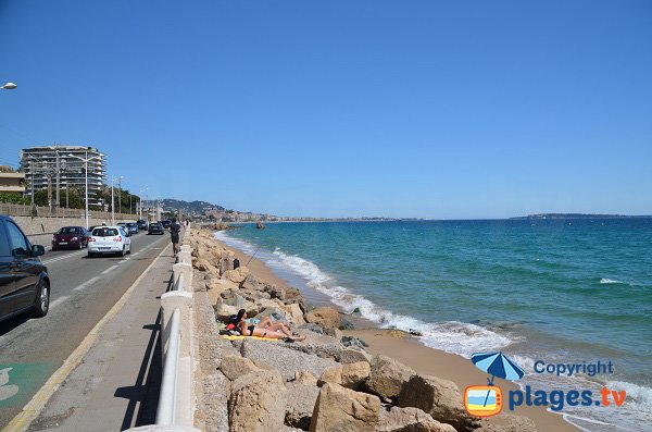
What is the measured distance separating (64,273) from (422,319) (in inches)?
489

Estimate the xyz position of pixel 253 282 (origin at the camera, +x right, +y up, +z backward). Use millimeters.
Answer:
(-2869, -2632, -21391)

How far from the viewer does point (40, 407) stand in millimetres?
5566

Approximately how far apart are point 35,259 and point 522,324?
13569mm

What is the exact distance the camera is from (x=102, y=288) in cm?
1473

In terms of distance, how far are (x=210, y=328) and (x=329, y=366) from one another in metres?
2.10

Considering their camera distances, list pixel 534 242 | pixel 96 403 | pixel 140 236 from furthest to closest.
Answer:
pixel 534 242
pixel 140 236
pixel 96 403

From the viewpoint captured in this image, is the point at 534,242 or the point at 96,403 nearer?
the point at 96,403

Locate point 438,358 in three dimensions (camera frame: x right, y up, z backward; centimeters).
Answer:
(264, -334, -1266)

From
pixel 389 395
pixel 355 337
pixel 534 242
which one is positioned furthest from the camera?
pixel 534 242

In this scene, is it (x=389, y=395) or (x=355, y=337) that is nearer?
(x=389, y=395)

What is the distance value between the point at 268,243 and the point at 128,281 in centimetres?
6212

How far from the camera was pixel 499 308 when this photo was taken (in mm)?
19953

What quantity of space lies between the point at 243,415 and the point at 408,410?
5.72ft

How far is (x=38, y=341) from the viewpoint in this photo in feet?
27.8

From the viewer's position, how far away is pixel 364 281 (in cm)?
2941

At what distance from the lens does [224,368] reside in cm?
679

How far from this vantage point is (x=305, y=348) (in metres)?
9.94

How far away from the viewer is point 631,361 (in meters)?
12.2

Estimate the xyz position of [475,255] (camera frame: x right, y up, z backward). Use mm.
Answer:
(13276, -3476, -47875)

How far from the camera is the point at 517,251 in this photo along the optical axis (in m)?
52.2

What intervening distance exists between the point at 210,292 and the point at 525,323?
32.0ft

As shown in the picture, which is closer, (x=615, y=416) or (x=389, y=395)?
(x=389, y=395)
